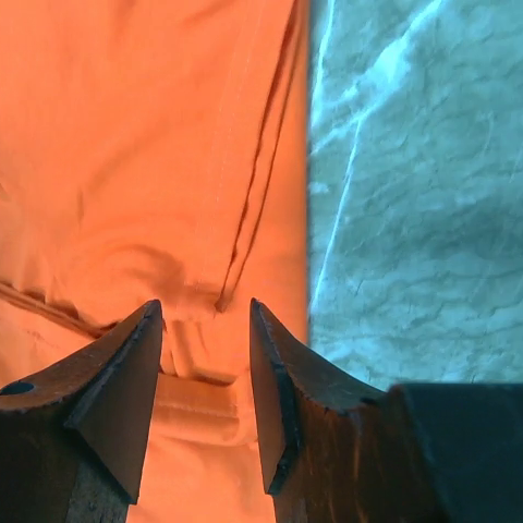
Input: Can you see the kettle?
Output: no
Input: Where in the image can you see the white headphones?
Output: white headphones not found
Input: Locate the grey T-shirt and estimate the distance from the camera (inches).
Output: no grey T-shirt visible
